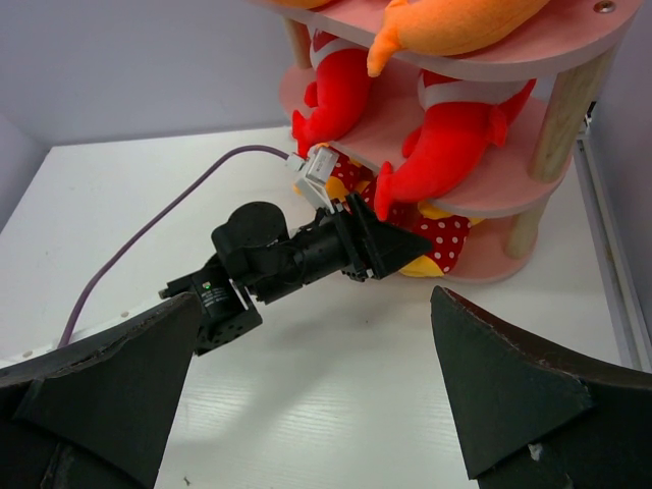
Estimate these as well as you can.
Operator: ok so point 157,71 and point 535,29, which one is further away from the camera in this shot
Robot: Point 157,71 sits farther back.
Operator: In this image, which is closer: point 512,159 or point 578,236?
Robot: Point 512,159, it seems.
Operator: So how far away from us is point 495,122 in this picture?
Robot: 0.351 meters or so.
